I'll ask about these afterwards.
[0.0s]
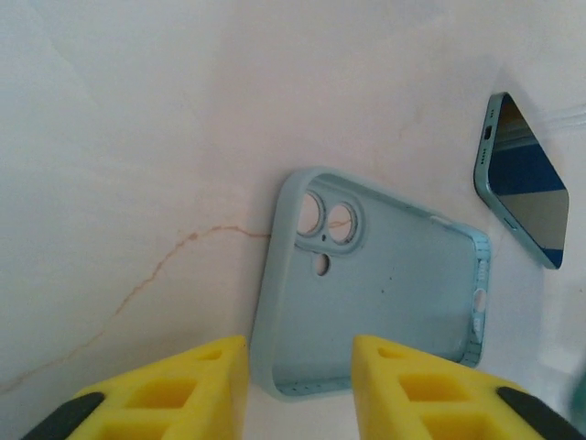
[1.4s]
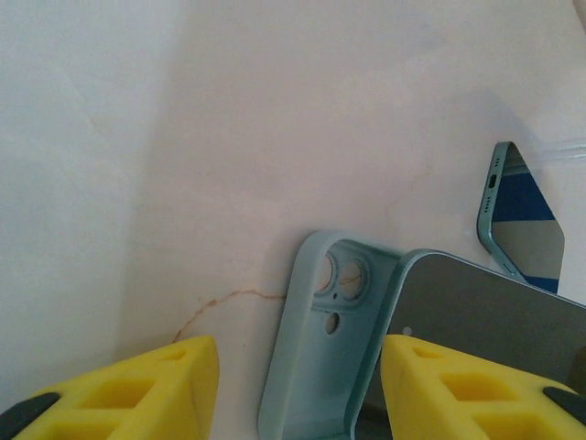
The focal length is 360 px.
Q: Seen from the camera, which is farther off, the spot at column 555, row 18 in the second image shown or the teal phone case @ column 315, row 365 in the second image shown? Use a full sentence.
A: Measured from the camera, the farther of the spot at column 555, row 18 in the second image shown and the teal phone case @ column 315, row 365 in the second image shown is the spot at column 555, row 18 in the second image shown.
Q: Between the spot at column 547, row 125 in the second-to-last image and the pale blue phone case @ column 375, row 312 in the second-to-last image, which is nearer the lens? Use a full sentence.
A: Measured from the camera, the closer of the pale blue phone case @ column 375, row 312 in the second-to-last image and the spot at column 547, row 125 in the second-to-last image is the pale blue phone case @ column 375, row 312 in the second-to-last image.
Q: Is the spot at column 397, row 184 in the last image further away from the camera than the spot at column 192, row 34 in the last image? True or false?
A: True
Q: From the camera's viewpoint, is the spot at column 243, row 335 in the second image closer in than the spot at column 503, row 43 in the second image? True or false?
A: True
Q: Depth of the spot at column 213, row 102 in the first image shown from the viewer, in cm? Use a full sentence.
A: The z-distance from the camera to the spot at column 213, row 102 in the first image shown is 10.2 cm.
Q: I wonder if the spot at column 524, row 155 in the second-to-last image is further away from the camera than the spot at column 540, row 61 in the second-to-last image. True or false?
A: False
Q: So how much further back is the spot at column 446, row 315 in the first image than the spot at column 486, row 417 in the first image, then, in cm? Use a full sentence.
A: The depth offset of the spot at column 446, row 315 in the first image relative to the spot at column 486, row 417 in the first image is 13.1 cm.
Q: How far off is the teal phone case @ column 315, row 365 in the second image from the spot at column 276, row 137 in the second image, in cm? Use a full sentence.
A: The teal phone case @ column 315, row 365 in the second image lies at a distance from the spot at column 276, row 137 in the second image of about 7.8 cm.
